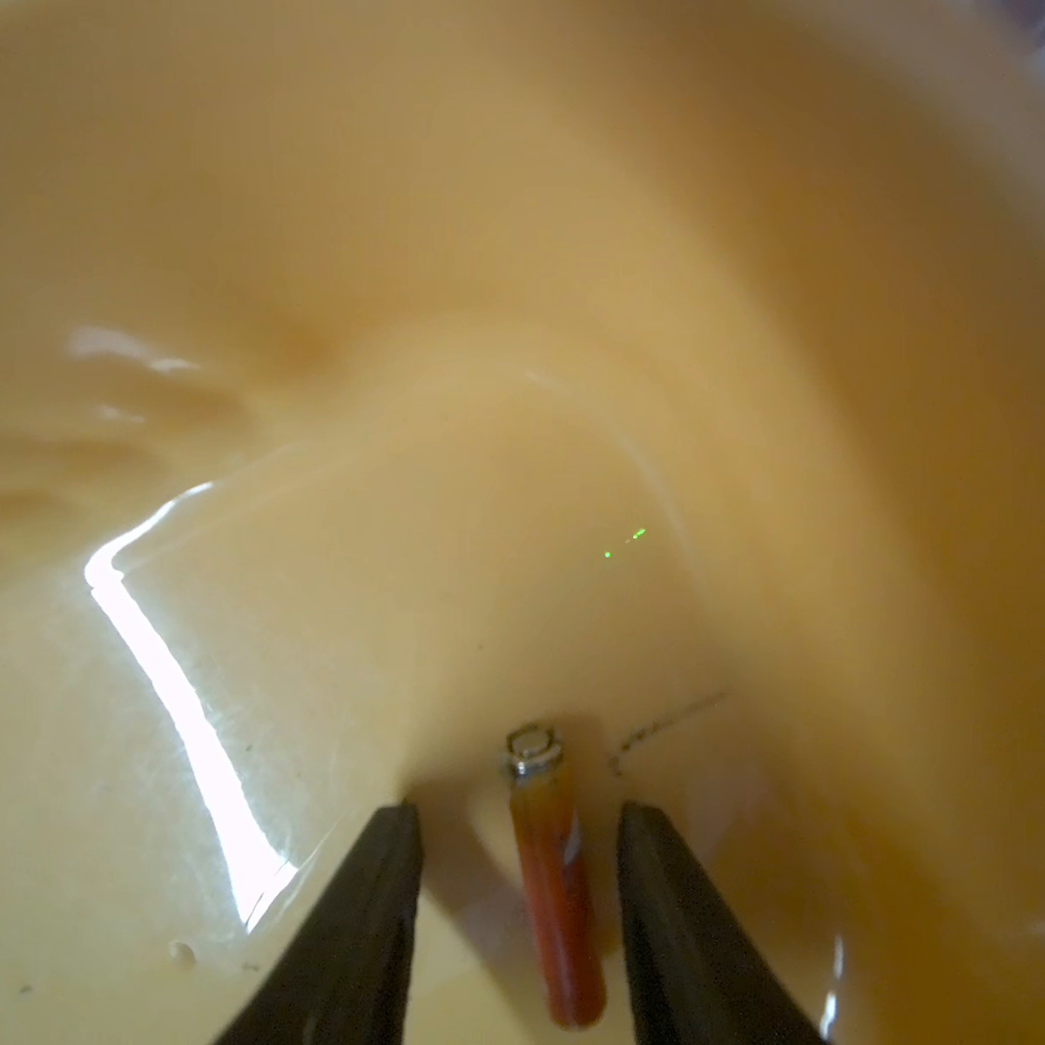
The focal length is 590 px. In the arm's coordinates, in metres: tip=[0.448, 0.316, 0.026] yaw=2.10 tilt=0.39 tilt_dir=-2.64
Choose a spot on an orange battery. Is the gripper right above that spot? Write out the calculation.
Orange battery: at (552, 887)
Where the gripper would land: (520, 845)
Gap right in the image ≈ 0.006 m
Gap up in the image ≈ -0.004 m
Image right, in the arm's axes = (cos(yaw), sin(yaw)) = (cos(2.10), sin(2.10)) = (-0.505, 0.863)
Image up, in the arm's axes = (-sin(yaw), cos(yaw)) = (-0.863, -0.505)
Move = gap right * image right + gap up * image up = 0.006 * (-0.505, 0.863) + (-0.004) * (-0.863, -0.505) = (0.000, 0.007) m
New position = tip + move = (0.448, 0.316) + (0.000, 0.007) = (0.448, 0.323) m
Distance to move = sqrt(0.000^2 + 0.007^2) = 0.007 m
Lined up (within 0.02 m)? 0.007 < 0.02, so yes
